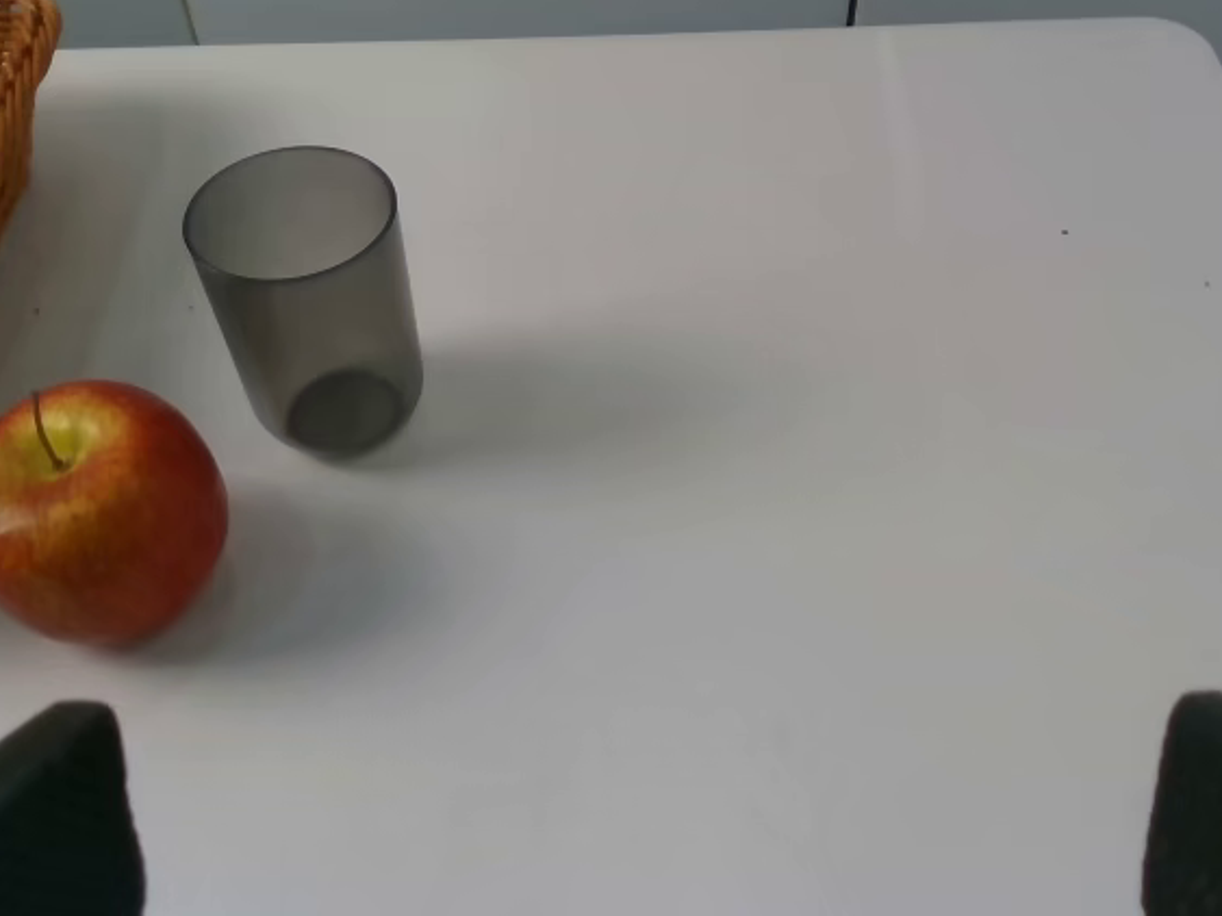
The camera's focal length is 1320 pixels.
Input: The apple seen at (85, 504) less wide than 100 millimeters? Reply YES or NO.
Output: YES.
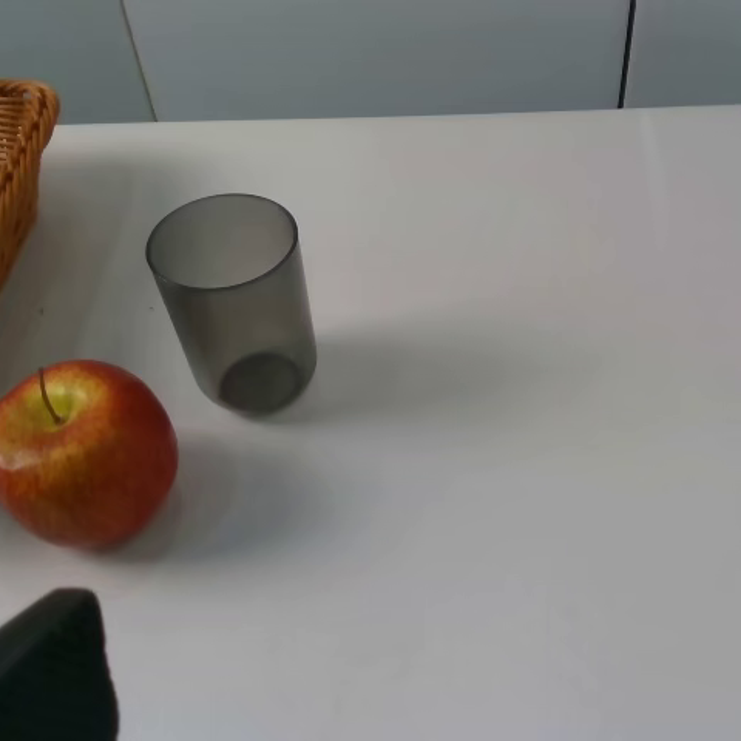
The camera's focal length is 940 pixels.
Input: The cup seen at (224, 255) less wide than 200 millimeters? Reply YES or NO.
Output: YES.
